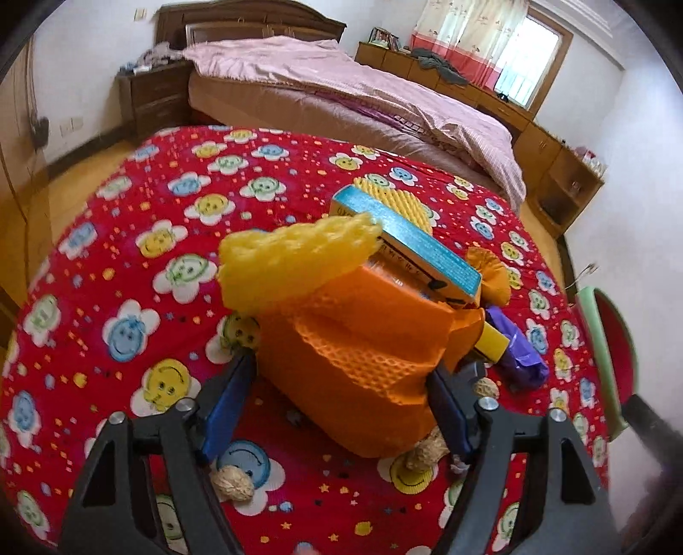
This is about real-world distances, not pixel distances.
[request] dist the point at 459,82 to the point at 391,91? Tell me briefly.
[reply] Close to 201.5 cm.
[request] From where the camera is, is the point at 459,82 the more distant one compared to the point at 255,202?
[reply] Yes
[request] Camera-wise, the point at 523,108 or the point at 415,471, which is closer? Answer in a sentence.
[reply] The point at 415,471 is closer to the camera.
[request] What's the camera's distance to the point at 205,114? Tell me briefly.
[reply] Maybe 117.1 cm.
